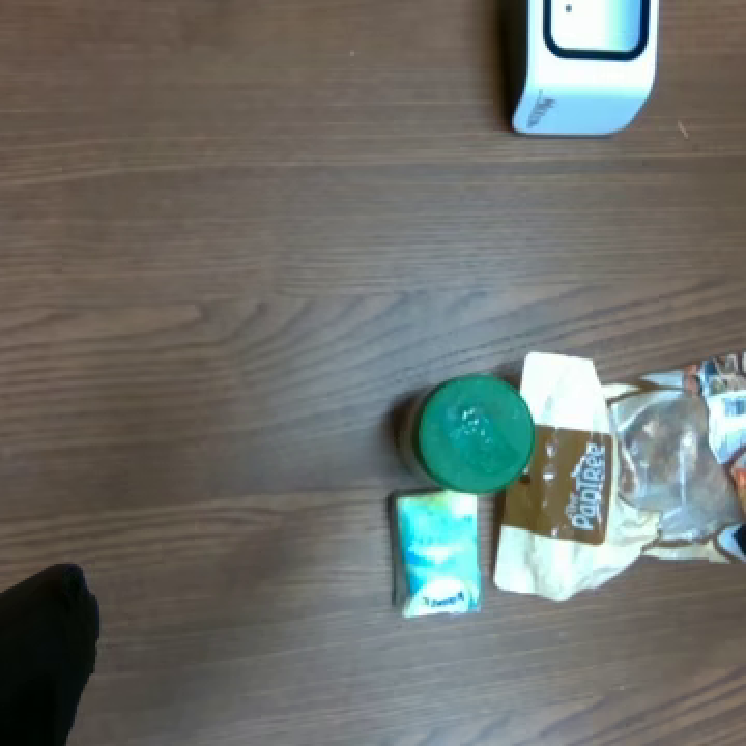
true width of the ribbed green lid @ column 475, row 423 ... 6.5cm
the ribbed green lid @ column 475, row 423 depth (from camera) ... 37.0cm
